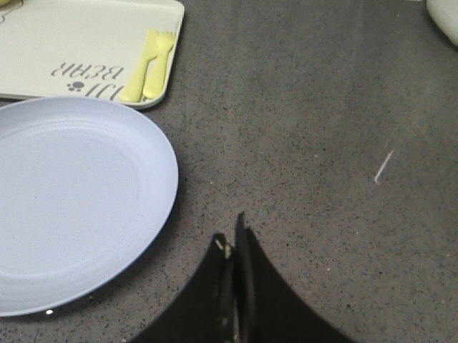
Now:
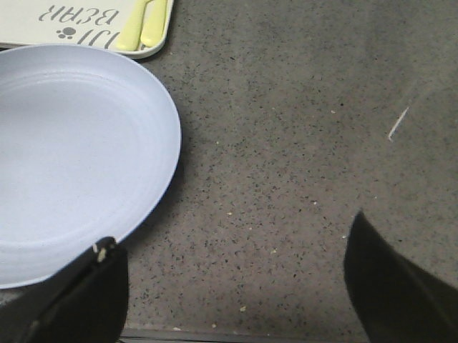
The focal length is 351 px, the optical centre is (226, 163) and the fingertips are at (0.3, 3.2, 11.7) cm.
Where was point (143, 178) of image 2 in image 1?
[142, 215]
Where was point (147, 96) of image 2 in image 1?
[148, 142]
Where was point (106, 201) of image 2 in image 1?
[107, 237]
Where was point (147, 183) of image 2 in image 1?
[146, 220]
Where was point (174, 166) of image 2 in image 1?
[171, 204]
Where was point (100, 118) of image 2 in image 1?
[104, 161]
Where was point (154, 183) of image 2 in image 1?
[152, 220]
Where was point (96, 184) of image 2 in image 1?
[98, 221]
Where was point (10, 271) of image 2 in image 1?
[16, 301]
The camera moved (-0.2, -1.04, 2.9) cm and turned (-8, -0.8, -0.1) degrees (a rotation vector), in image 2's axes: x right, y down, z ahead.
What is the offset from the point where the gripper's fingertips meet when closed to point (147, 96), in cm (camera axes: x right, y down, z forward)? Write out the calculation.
Match in image 1: (148, 142)
Lens distortion: small
Corrected for the turn = (148, 142) rotated by (8, 0.8, 0.1) degrees = (152, 92)
Shift in x = 152 - 147 = 5 px, too small to triangulate
Estimated depth: about 32.3 cm
Right of the camera = (x - centre x) * depth / focal length = (147 - 226) * 32.3 / 351 = -7.3 cm
Down from the camera = (y - centre y) * depth / focal length = (96 - 163) * 32.3 / 351 = -6.2 cm
Offset = (right, down, depth) - fingertips = (-7.3, -6.2, 32.3) - (0.3, 3.2, 11.7) = (-7.6, -9.4, 20.6) cm
Between the fingers? no
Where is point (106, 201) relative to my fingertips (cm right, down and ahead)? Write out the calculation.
Match in image 1: (107, 237)
Lens distortion: small, but there's too little parallax to triangulate reliably
Estimated depth: about 28.2 cm
Right of the camera = (x - centre x) * depth / focal length = (106 - 226) * 28.2 / 351 = -9.6 cm
Down from the camera = (y - centre y) * depth / focal length = (201 - 163) * 28.2 / 351 = 3.1 cm
Offset = (right, down, depth) - fingertips = (-9.6, 3.1, 28.2) - (0.3, 3.2, 11.7) = (-9.9, -0.1, 16.5) cm
Between the fingers? no
